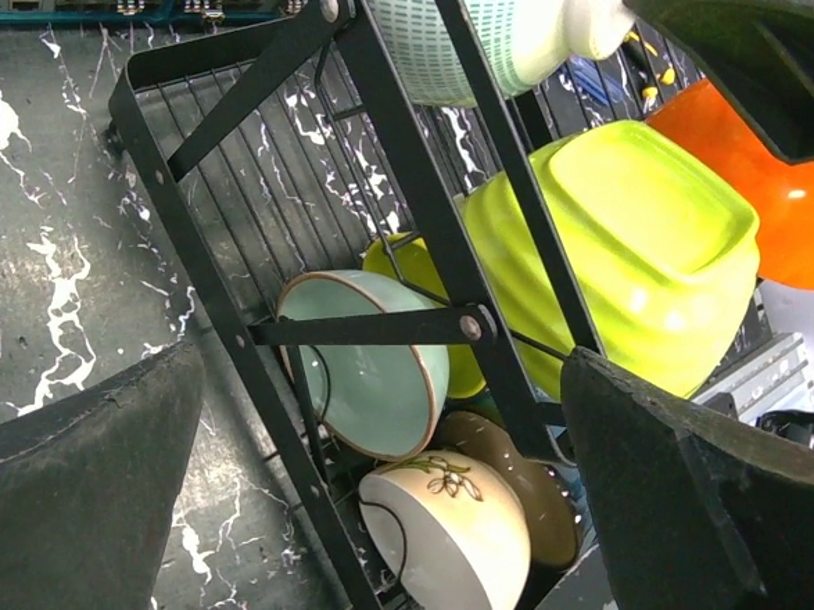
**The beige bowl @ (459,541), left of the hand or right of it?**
Right

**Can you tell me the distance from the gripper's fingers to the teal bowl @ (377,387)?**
22.7cm

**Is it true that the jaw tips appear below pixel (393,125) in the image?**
Yes

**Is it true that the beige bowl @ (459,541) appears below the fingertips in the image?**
Yes

